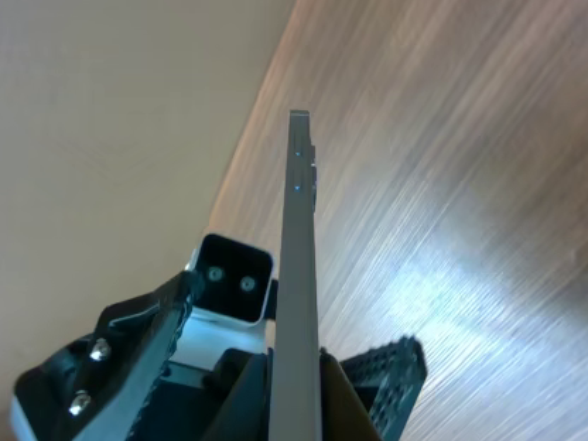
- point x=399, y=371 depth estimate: 17 centimeters
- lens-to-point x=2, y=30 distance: 36 centimeters
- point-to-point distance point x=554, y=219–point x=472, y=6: 18 centimeters
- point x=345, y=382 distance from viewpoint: 8 centimeters
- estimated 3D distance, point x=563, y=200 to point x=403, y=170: 14 centimeters
